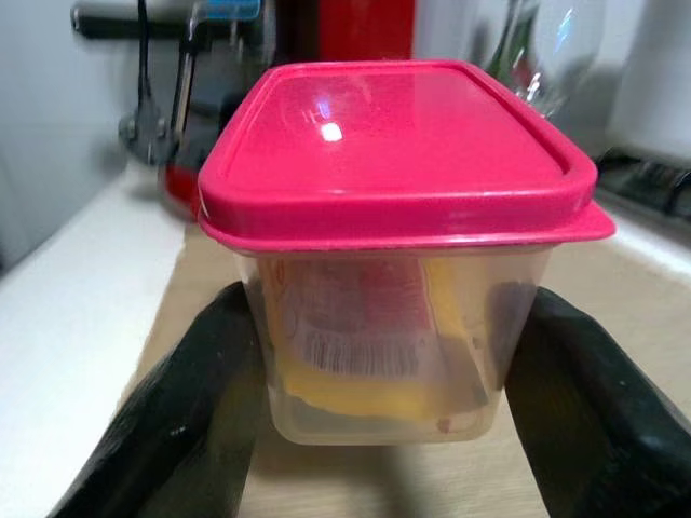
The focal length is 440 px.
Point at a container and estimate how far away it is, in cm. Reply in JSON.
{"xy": [392, 200], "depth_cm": 6.3}
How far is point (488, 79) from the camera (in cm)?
11.9
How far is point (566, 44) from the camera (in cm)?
43.0
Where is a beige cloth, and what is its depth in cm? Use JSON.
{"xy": [414, 479], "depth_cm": 13.9}
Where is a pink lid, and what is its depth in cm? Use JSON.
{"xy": [365, 155], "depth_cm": 7.8}
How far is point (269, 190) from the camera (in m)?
0.066
